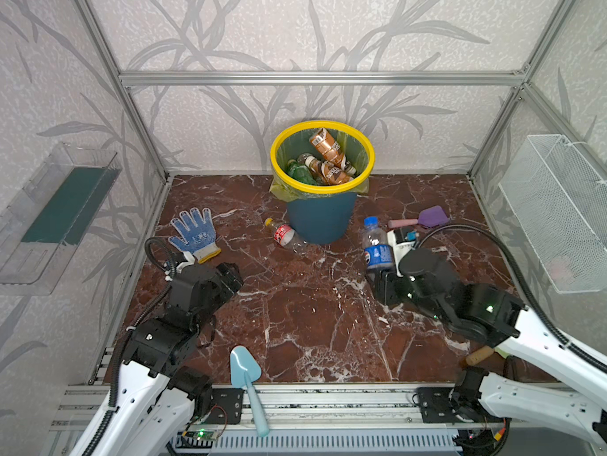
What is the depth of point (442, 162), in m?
1.265
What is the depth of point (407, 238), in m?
0.621
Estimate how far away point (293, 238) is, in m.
1.044
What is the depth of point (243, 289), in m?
0.941
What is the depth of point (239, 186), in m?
1.215
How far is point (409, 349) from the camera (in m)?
0.835
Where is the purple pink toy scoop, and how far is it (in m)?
(432, 216), 1.106 m
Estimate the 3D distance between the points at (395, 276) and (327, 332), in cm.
34.0
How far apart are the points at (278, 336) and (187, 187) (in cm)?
65.1
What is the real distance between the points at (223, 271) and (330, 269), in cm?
39.5
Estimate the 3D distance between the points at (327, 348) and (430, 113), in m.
0.811
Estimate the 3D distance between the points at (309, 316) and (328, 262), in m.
0.176
